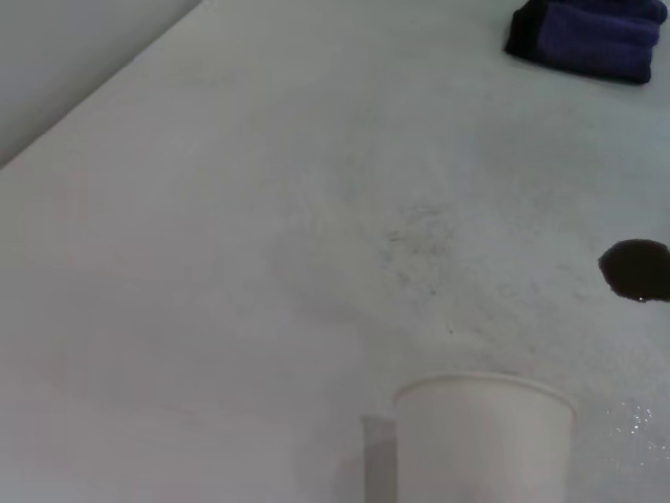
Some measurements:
Give a pixel on any stain, and its distance along the optical axis in cm. Not visible? Then just say 'NOT_FOUND'.
Answer:
(638,268), 37 cm
How far does the camera sit from the point at (261,46)? A rough figure will do.
Answer:
51 cm
Where in the image can you see the rag? Not visible? Then just say 'NOT_FOUND'.
Answer:
(592,36)
How far into the scene is the point at (319,234), counting from the camera? A rough figure will do.
Answer:
38 cm
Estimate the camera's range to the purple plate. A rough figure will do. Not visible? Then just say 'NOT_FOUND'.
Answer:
NOT_FOUND
